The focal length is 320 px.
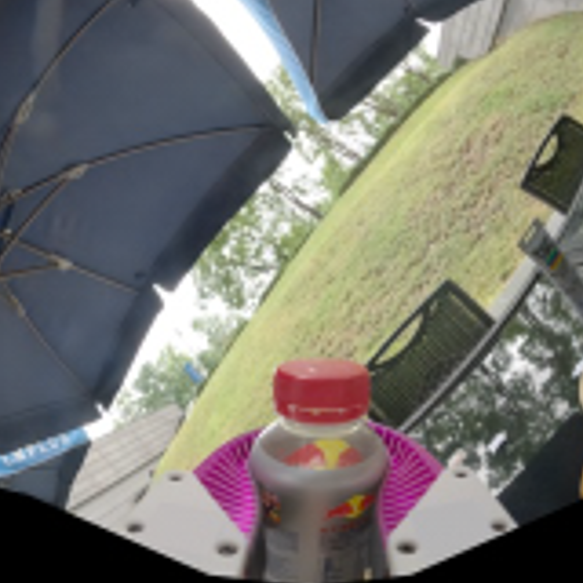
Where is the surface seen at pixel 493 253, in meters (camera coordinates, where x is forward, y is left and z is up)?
(2.370, -1.757, 0.347)

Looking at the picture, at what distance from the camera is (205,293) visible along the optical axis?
6.16m

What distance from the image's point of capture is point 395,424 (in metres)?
0.83

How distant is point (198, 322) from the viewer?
6.17 m

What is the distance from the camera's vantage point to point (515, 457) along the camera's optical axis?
0.25 meters

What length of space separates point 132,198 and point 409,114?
5632mm

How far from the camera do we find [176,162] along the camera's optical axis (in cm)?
152.7

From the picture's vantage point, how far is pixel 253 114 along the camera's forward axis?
1.56 m

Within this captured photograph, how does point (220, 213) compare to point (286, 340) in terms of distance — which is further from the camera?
point (286, 340)

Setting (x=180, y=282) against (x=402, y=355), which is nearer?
(x=402, y=355)

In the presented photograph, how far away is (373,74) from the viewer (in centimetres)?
166.1

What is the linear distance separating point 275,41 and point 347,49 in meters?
0.81

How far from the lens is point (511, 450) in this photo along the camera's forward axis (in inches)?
10.66

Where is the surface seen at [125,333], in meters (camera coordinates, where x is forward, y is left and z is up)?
(2.034, 1.181, -0.289)

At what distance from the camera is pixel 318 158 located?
553.5cm

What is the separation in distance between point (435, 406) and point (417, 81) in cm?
670.6

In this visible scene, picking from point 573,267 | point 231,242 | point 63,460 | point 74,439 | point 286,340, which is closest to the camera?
point 573,267

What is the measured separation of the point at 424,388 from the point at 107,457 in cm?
772.8

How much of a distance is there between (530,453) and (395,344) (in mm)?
704

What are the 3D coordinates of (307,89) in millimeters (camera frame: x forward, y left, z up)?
(1411, -69, 1049)

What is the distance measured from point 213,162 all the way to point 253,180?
0.26 metres

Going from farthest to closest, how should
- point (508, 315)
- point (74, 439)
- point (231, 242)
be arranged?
1. point (231, 242)
2. point (74, 439)
3. point (508, 315)

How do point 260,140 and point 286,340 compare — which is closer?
point 260,140
